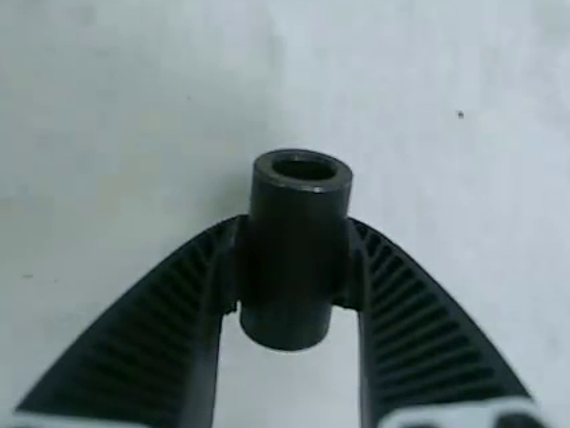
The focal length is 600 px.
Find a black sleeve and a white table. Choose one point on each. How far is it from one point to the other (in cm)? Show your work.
Black sleeve: pixel (302, 194), depth ≈ 11.2 cm
White table: pixel (522, 15), depth ≈ 12.9 cm
Difference in the image plane ≈ 6.0 cm
Depth difference = 12.9 - 11.2 = 1.7 cm
Straight-line distance = sqrt(difference in the image plane^2 + depth difference^2) = sqrt(6.0^2 + 1.7^2) = 6.2 cm
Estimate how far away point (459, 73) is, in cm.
13.1
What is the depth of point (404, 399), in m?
0.085
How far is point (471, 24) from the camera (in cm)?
12.9
